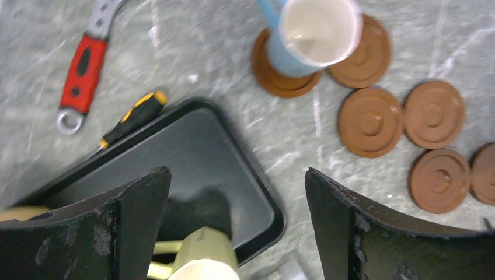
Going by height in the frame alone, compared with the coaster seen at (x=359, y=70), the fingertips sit lower.
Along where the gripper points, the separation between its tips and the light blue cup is 169mm.
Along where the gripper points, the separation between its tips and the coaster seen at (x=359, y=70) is 244mm.
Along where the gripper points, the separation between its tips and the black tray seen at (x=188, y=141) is 148mm.
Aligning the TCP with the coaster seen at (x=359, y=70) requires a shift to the right.
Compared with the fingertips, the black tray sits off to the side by 80mm left.
